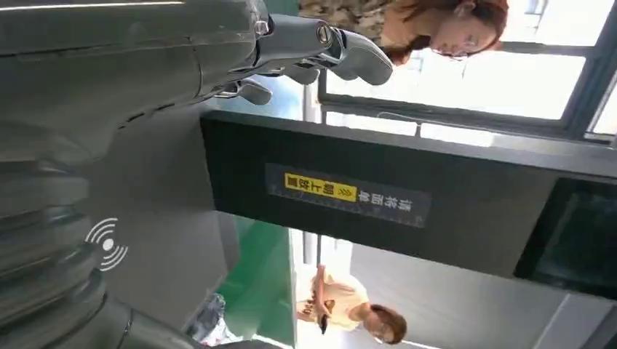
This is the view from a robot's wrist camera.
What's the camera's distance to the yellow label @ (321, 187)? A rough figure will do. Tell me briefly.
The camera is separated from the yellow label @ (321, 187) by 15 inches.
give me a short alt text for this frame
Sideways view of a grey robot hand near a dark panel with a printed sign, with people and a window in the background.
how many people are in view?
two people
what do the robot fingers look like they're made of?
They look like smooth, shiny metal or hard plastic.
